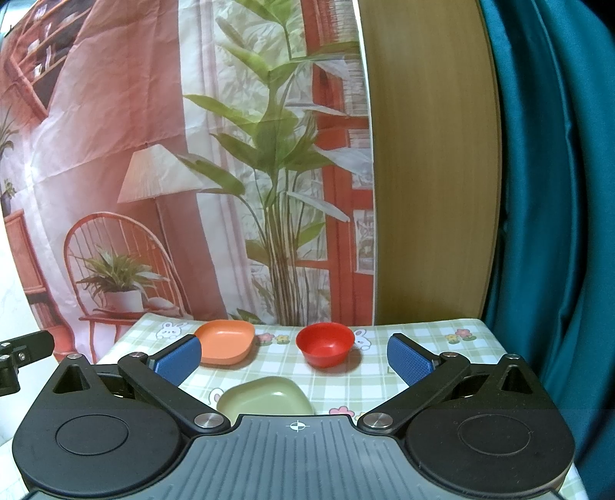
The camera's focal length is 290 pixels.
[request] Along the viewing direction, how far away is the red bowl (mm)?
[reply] Approx. 599 mm
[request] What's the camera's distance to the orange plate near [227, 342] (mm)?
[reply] Approx. 644 mm
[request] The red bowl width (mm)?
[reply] Approx. 113 mm
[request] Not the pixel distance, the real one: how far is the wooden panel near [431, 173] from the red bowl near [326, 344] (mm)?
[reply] Approx. 447 mm
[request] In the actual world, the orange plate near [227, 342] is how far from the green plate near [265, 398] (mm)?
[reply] Approx. 208 mm
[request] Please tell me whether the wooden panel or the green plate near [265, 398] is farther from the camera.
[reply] The wooden panel
